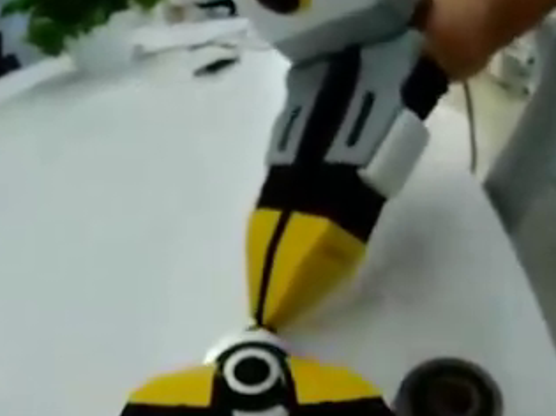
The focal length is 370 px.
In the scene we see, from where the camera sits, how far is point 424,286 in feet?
0.59

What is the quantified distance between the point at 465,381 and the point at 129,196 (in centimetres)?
24.2

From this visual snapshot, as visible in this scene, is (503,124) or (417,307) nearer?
(417,307)

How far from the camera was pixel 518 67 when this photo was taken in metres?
3.01

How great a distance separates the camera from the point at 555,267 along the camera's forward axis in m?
0.19

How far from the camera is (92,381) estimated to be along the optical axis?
133mm

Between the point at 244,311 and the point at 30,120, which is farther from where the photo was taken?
the point at 30,120

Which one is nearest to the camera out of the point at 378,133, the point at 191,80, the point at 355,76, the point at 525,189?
the point at 378,133

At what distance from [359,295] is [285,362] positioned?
0.216 ft

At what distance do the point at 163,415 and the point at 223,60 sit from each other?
645 mm

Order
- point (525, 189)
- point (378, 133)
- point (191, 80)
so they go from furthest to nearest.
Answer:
point (191, 80)
point (525, 189)
point (378, 133)

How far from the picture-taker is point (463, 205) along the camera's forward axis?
9.54 inches

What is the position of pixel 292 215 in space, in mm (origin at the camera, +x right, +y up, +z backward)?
(5, -3, -145)

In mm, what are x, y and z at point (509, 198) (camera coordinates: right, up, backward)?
(179, 6, -251)

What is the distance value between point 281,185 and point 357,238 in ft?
0.14

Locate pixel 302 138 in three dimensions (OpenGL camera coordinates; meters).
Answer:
(0.011, 0.031, -0.166)

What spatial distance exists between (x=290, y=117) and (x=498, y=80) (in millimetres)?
4096

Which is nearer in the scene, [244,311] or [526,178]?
[244,311]

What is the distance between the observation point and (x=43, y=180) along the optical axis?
11.38 inches

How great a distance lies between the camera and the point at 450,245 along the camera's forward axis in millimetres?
207

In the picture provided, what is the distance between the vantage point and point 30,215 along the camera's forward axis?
24.0 centimetres

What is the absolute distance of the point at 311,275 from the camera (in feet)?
0.44

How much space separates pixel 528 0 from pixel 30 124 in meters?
0.57
